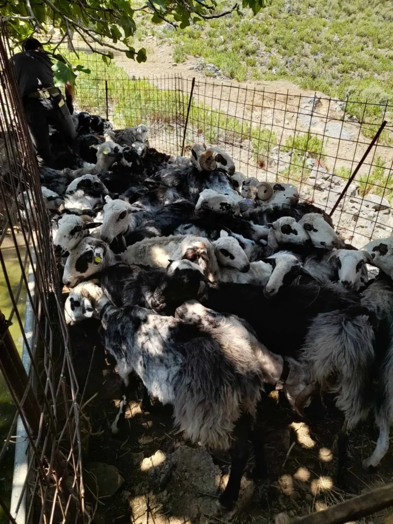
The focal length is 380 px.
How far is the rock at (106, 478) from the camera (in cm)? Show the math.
Edges: (85, 479), (123, 479)
Physical size: about 28.7 cm
Apparent size = 123 - 85 = 38 px
Depth = focal length * physical size / apparent size = 380 * 28.7 / 38 = 287.0 cm
